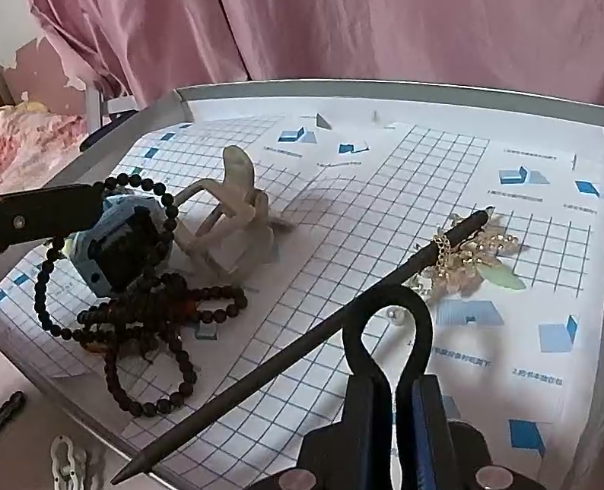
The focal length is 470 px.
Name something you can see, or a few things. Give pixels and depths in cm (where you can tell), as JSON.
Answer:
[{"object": "black hair tie", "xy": [392, 298]}, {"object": "hair stick", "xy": [284, 356], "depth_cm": 14.4}, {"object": "black bead necklace", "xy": [152, 336]}, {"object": "watch", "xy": [122, 245], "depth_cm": 22.2}]

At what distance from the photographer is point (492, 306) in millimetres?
171

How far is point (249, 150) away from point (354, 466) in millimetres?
251

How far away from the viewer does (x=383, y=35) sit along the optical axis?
29.15 inches

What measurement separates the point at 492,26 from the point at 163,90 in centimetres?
55.6

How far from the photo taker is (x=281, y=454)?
14.8cm

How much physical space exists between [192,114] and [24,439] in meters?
0.292

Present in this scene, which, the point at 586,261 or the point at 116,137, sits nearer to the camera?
the point at 586,261

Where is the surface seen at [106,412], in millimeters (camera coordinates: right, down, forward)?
(-86, 69, 179)

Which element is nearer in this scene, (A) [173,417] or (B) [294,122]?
(A) [173,417]

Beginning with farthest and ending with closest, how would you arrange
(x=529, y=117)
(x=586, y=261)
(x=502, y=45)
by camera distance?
1. (x=502, y=45)
2. (x=529, y=117)
3. (x=586, y=261)

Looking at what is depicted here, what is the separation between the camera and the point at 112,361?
0.627 ft

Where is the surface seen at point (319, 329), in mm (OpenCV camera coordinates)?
(5, 27, 150)

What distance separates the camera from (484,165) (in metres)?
0.242

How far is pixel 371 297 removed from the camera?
13.8cm

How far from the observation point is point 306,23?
77.9cm

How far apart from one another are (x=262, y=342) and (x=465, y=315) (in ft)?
0.269

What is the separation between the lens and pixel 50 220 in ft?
0.552
